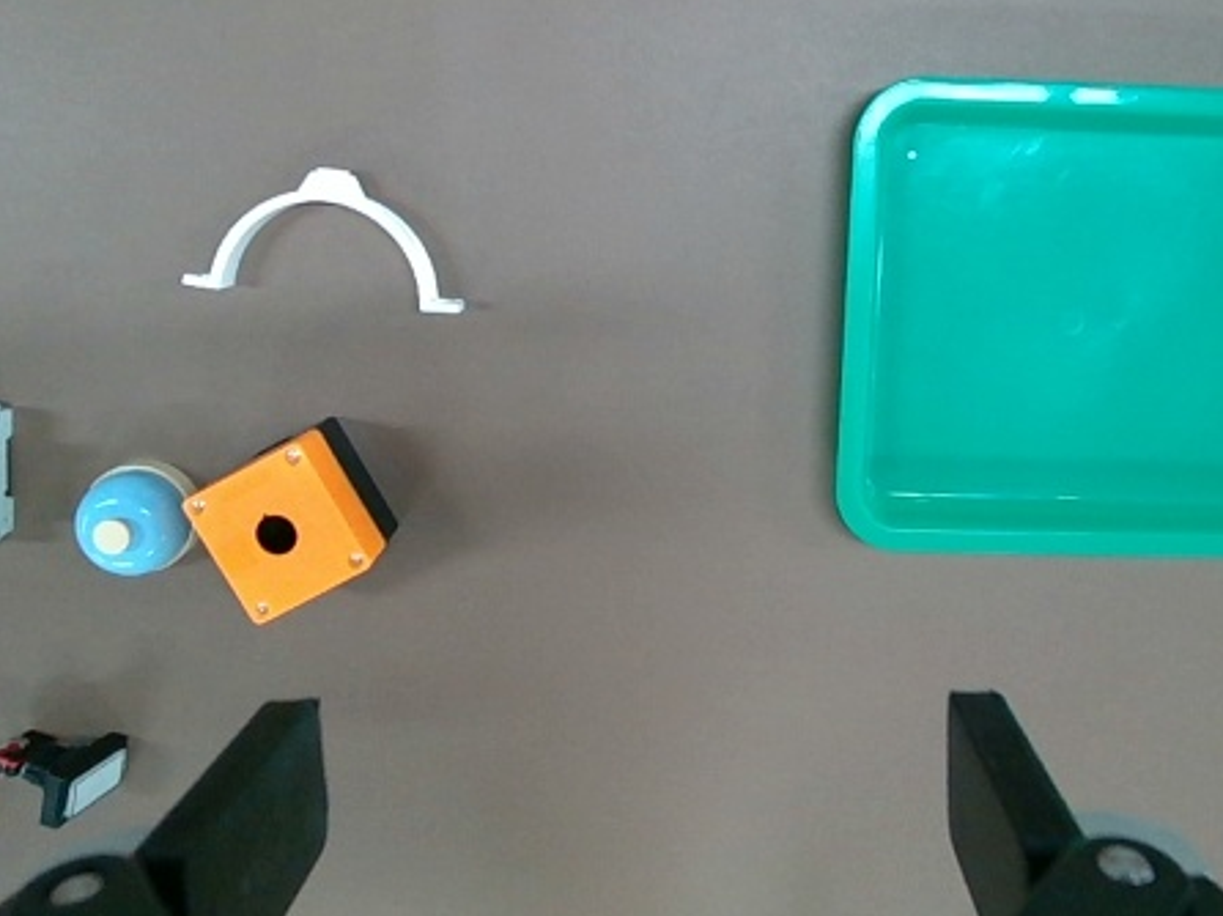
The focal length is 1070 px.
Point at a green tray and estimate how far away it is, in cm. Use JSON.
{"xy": [1142, 303], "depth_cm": 61.3}
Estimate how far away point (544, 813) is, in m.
0.650
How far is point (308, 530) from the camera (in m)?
0.553
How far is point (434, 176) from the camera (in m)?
0.591
